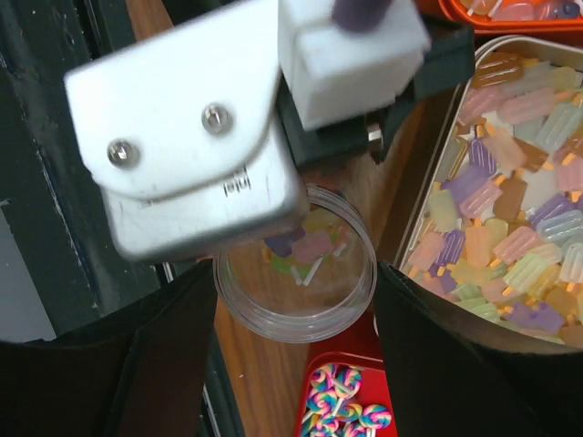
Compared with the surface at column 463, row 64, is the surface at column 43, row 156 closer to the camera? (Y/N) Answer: N
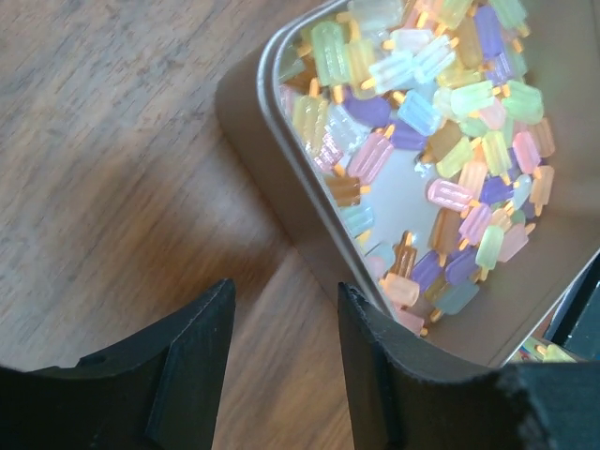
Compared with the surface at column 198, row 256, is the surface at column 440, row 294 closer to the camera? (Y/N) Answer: N
